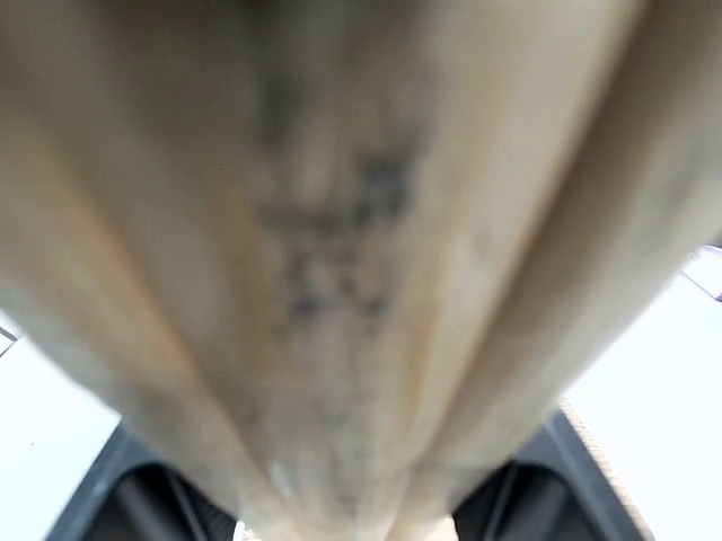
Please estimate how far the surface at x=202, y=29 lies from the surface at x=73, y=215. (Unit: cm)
approx. 2.9 centimetres
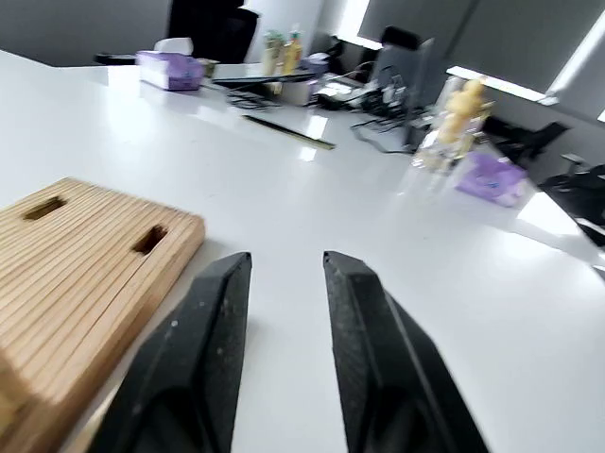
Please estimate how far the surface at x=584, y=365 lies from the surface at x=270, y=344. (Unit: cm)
approx. 30.2 centimetres
